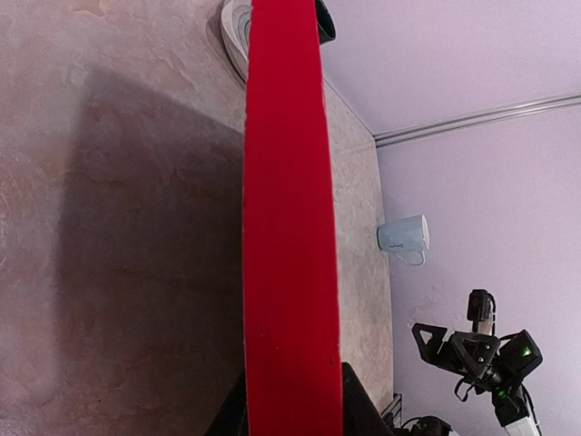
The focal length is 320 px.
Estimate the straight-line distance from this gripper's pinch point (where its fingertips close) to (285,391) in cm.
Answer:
3.3

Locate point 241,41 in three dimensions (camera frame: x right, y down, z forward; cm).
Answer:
(-6.4, -22.4, 36.0)

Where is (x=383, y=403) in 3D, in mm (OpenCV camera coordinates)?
(210, 422, 628)

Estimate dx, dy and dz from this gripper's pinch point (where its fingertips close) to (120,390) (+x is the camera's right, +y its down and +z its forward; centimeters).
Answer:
(-12.2, 7.0, 8.8)

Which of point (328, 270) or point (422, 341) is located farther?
point (422, 341)

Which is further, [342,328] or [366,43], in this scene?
[366,43]

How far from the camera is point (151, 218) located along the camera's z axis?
237 mm

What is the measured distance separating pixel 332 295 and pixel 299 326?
0.010 meters

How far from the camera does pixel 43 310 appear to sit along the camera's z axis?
0.150m

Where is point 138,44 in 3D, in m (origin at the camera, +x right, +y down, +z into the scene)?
(-0.139, -0.158, 0.239)

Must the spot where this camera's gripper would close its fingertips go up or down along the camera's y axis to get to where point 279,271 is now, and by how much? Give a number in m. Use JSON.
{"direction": "up", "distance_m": 0.039}

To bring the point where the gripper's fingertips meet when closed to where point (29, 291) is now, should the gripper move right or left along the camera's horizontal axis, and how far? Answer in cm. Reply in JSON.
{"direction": "left", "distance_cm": 16.0}

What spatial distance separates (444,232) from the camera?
0.792 m

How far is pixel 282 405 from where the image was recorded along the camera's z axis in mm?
63

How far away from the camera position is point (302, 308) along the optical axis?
69 mm

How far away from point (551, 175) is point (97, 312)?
37.70 inches

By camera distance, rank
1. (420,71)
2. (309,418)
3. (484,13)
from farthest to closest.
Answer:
1. (420,71)
2. (484,13)
3. (309,418)

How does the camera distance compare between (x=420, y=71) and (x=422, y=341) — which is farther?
(x=420, y=71)

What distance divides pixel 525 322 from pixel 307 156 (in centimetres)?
84.5

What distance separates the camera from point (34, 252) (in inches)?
6.02

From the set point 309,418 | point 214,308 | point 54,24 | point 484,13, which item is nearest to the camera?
point 309,418

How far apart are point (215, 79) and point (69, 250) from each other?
240 millimetres

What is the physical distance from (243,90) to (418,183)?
0.645 meters

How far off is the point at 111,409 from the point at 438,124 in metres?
0.941

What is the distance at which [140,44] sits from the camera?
241 mm

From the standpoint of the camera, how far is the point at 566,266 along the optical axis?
590 millimetres

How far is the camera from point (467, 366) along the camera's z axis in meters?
0.383
